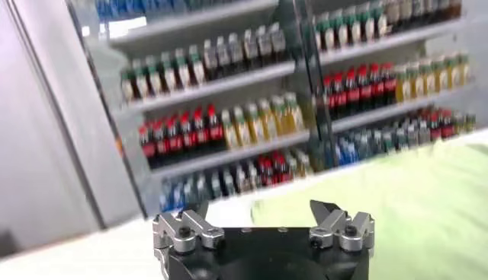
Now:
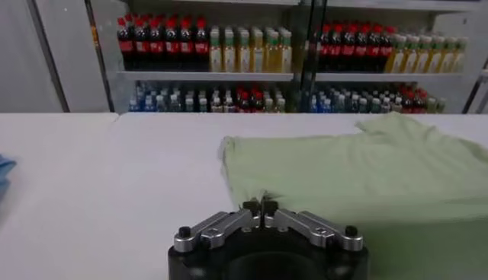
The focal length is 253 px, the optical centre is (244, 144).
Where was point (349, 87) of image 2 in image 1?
[368, 125]
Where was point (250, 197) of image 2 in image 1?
hidden
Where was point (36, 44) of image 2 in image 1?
[71, 169]
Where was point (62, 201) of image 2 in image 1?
out of view
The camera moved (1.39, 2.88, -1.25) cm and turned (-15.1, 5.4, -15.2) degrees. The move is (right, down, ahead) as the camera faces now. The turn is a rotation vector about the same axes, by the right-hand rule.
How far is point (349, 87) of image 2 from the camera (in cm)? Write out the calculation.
Same point in image 1: (368, 125)
Lens distortion: small
With the camera's turn undone = (368, 125) rotated by (15.1, -5.4, 15.2) degrees = (353, 89)
Shift in x = 353 - 349 = 4 px, too small to triangulate
Depth ≈ 163.0 cm
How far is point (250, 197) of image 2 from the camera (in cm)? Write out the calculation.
Same point in image 1: hidden, so can't triangulate
Depth ≈ 37.3 cm
